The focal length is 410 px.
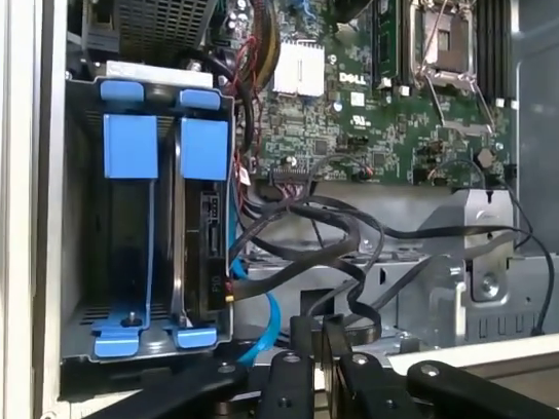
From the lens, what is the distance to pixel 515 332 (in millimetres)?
312

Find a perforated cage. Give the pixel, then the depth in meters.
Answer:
[164, 2], 0.214 meters

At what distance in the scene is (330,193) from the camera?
0.362 m

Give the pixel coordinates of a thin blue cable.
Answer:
(275,320)

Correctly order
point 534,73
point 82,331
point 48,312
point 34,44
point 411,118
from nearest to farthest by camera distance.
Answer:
point 48,312 → point 82,331 → point 34,44 → point 411,118 → point 534,73

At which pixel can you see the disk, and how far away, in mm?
[202, 234], 184 mm

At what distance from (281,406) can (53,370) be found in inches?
3.96

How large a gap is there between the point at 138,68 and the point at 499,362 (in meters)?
0.234

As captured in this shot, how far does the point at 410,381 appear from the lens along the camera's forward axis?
0.342 ft

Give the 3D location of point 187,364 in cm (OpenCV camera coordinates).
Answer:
(-3.9, 6.6, 17.4)

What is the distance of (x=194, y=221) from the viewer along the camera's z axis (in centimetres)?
18.3

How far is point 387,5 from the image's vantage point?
34.7 cm

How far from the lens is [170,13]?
227 mm

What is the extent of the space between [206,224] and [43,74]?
86 millimetres

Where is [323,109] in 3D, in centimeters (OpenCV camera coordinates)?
(3.7, -8.6, 34.8)

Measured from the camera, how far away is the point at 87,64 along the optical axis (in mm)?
185

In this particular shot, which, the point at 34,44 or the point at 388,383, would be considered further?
the point at 34,44

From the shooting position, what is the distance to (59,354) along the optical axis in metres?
0.150

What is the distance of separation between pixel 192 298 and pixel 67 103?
9.6cm

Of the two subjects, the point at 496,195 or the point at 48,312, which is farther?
the point at 496,195
